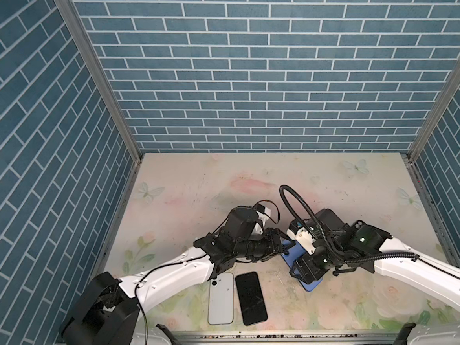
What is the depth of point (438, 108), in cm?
108.0
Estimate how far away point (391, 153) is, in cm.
125.3
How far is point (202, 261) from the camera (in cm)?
57.3
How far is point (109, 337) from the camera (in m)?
0.41
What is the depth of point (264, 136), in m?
1.20
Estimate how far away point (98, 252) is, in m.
1.00
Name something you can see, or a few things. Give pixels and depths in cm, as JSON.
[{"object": "black phone screen up", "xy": [248, 286], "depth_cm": 89.3}]
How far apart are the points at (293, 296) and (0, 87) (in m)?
0.88
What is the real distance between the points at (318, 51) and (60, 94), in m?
0.77
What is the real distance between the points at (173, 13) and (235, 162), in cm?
60.0
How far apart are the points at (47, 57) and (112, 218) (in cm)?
57.2
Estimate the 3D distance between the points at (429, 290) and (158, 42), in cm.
96.3
